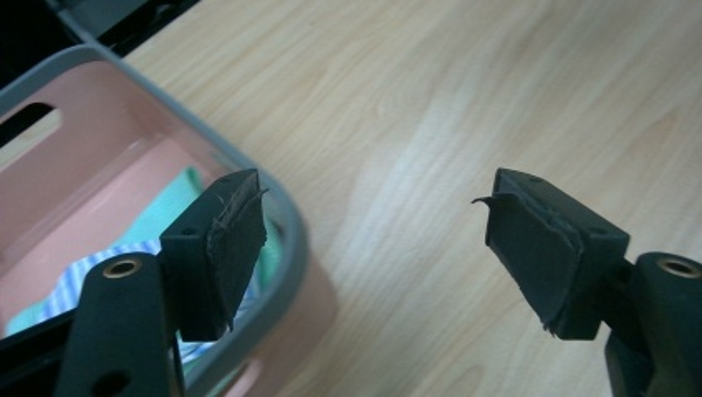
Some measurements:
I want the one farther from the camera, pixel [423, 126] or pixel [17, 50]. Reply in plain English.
Comparing pixel [17, 50] and pixel [423, 126], the more distant object is pixel [17, 50].
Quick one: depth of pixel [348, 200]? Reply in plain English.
In camera coordinates, pixel [348, 200] has a depth of 9.4 inches.
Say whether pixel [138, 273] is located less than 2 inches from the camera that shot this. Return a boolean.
false
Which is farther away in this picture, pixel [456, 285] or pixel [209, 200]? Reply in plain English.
Comparing pixel [456, 285] with pixel [209, 200], the object at greater depth is pixel [456, 285].
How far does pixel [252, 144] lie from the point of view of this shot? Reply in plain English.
The depth of pixel [252, 144] is 11.4 inches.
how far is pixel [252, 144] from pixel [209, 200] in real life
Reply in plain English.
The distance separating pixel [209, 200] and pixel [252, 144] is roughly 8.4 inches.
